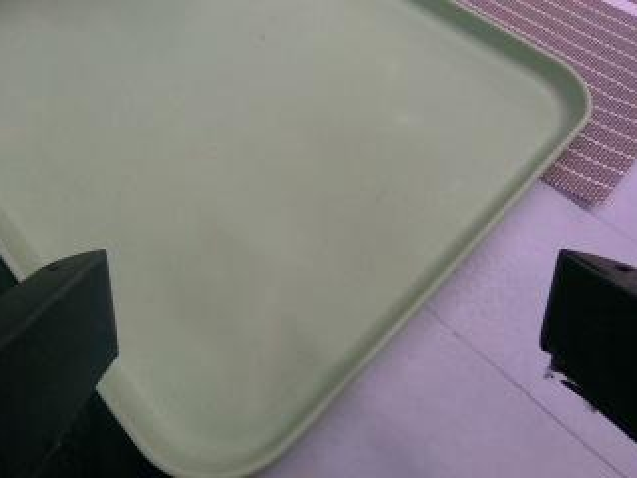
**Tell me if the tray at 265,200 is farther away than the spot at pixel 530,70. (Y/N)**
N

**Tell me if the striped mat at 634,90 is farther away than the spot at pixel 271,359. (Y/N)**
Y

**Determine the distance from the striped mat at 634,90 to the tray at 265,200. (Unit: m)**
around 0.213 metres

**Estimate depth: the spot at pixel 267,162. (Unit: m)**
around 0.211 metres

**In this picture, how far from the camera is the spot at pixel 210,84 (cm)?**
around 23.2 centimetres

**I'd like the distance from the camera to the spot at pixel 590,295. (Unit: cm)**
around 8.5 centimetres

